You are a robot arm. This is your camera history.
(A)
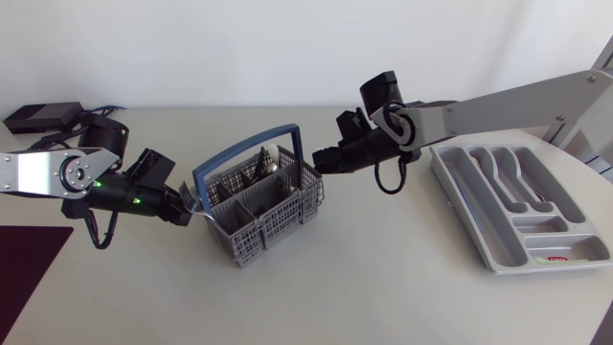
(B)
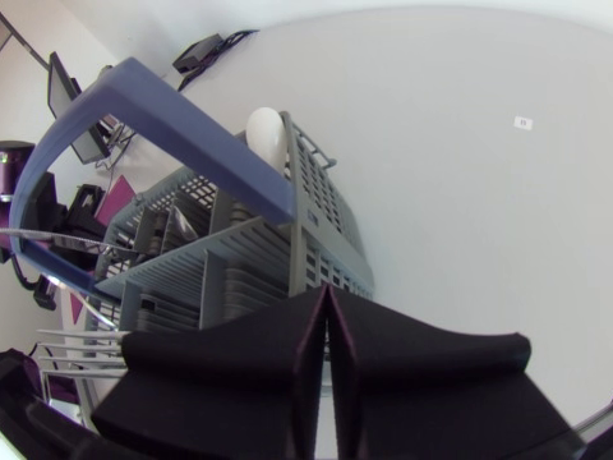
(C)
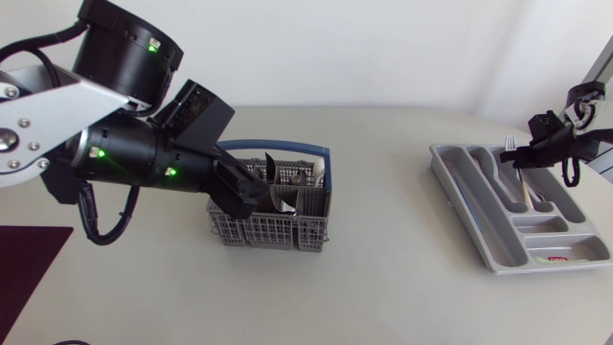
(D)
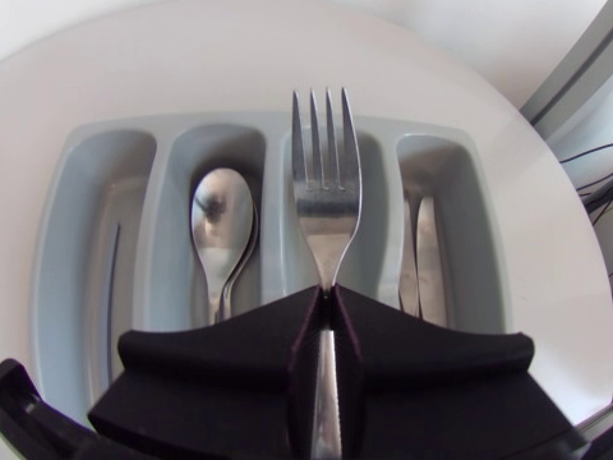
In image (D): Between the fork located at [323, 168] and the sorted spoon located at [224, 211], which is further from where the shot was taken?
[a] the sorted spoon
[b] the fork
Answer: [a]
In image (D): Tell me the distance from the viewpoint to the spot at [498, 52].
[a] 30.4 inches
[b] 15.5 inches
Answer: [b]
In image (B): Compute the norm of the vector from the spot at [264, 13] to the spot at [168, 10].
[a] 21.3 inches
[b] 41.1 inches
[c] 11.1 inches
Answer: [a]
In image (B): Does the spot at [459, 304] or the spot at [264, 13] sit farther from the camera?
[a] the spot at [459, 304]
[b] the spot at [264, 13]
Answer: [b]
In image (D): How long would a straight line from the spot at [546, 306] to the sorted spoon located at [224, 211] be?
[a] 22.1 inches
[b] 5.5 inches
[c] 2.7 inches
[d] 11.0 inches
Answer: [d]
